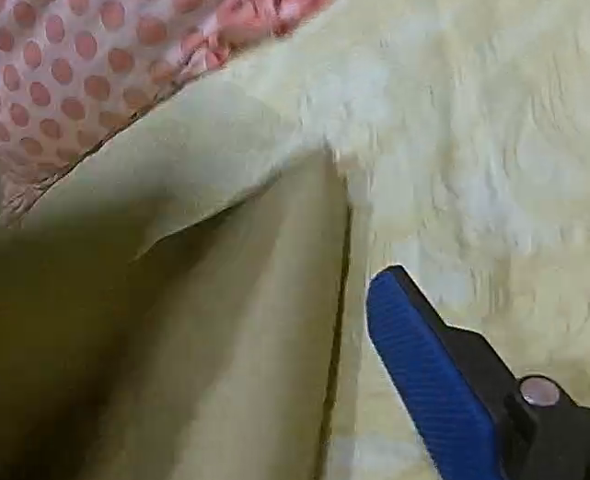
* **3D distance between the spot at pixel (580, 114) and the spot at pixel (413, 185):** 6.8 cm
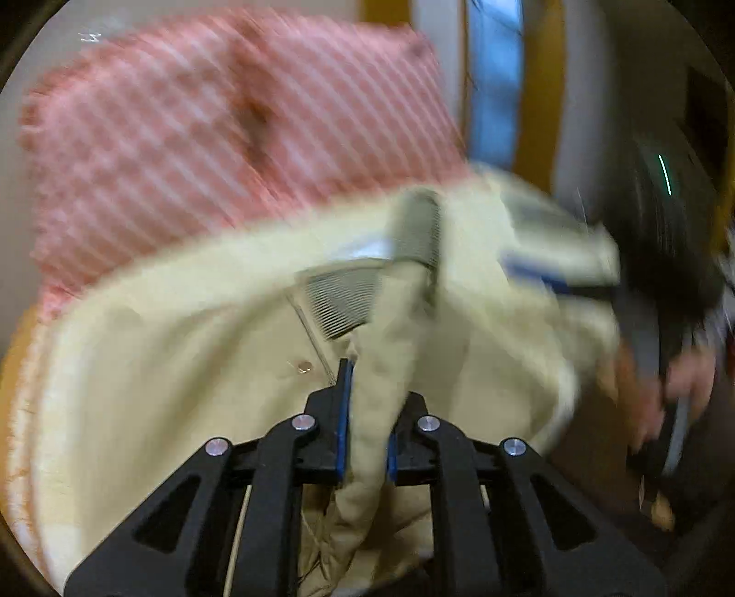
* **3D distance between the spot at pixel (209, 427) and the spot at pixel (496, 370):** 19.8 cm
